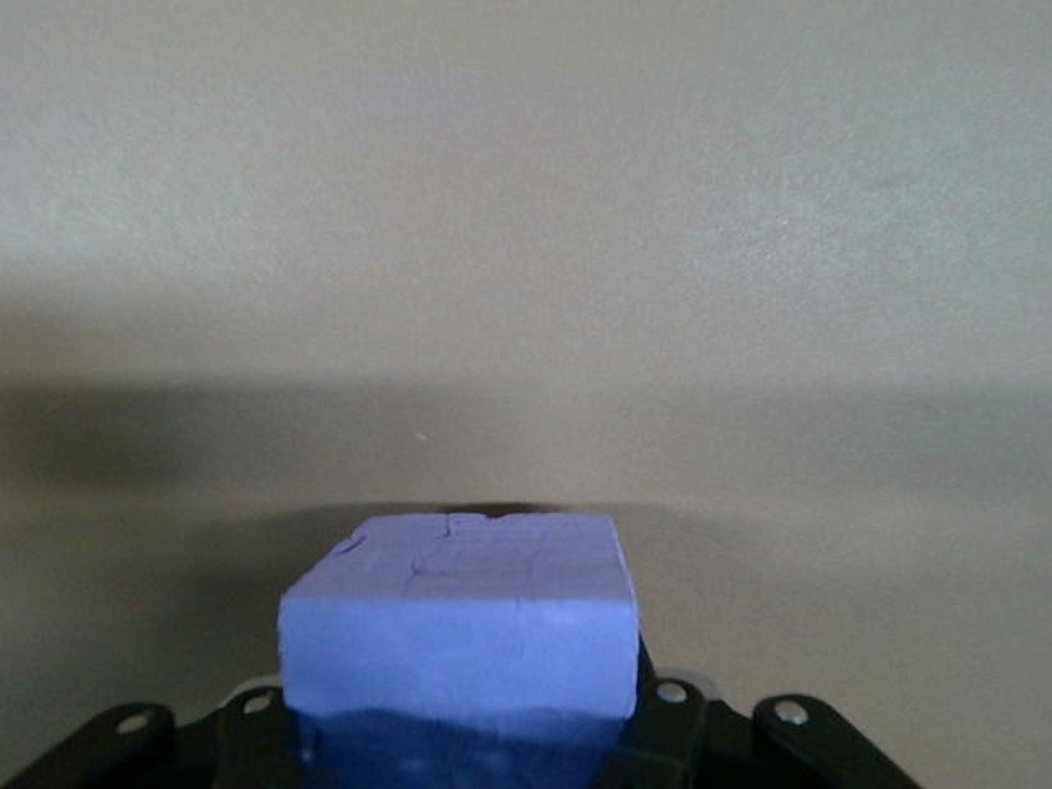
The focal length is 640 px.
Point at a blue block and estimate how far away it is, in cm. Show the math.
Location: (462, 648)
Edge pixels: (281, 650), (636, 650)
Apparent span = 636 - 281 = 355 px
True span ≈ 6.0 cm
Depth = focal length * true span / apparent span = 640 * 6.0 / 355 = 10.8 cm
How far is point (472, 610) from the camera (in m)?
0.11
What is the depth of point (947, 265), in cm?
18.0
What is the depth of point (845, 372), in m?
0.18
